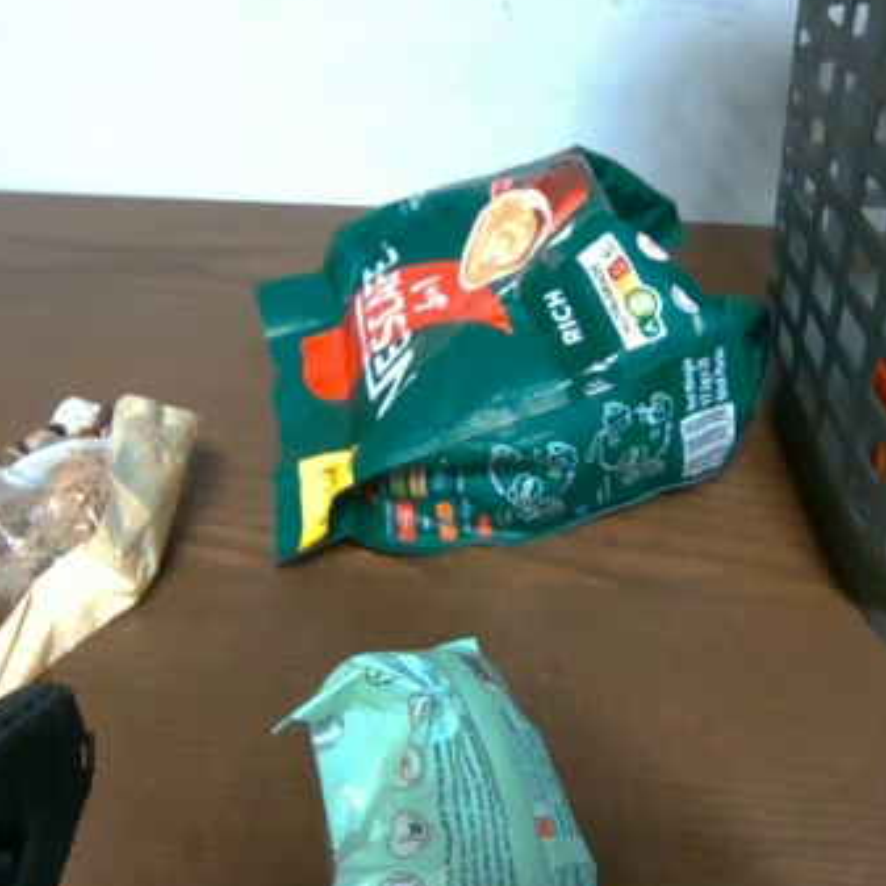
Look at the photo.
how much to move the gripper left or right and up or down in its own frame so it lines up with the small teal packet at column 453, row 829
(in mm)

Aligning the claw with the small teal packet at column 453, row 829 in the gripper's own frame takes 10 millimetres to the left and 101 millimetres down.

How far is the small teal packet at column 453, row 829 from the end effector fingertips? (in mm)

The distance from the fingertips to the small teal packet at column 453, row 829 is 122 millimetres.

